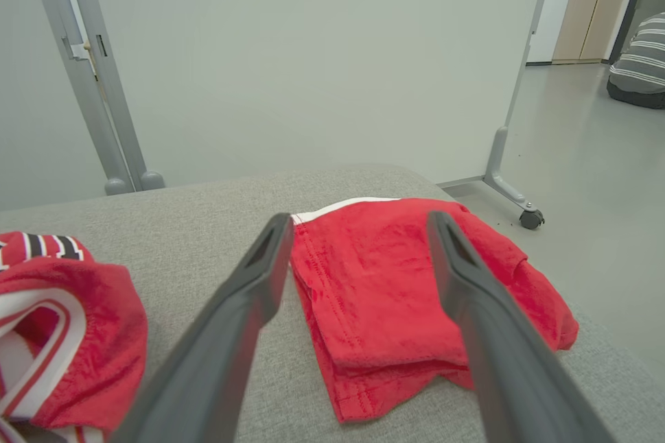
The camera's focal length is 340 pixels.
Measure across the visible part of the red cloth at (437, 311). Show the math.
True size ≈ 13.4 cm
Opposite edges: (402, 200), (461, 385)
Size in pixels = √((461 − 402)² + (385 − 200)²) = 194 px
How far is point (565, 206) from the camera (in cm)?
120.0
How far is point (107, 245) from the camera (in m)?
0.287
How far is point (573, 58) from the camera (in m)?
3.241
